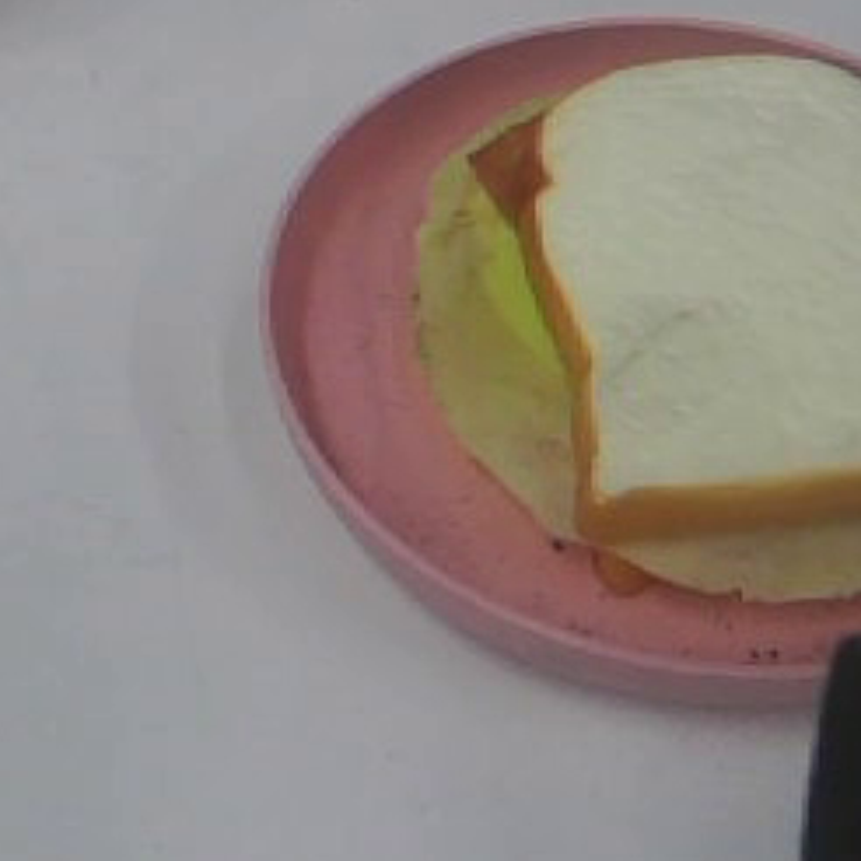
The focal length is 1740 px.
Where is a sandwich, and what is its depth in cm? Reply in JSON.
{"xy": [722, 334], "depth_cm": 40.1}
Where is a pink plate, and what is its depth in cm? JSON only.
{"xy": [435, 519], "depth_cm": 42.3}
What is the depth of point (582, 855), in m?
0.374
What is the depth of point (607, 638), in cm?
40.2
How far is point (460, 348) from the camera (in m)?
0.438
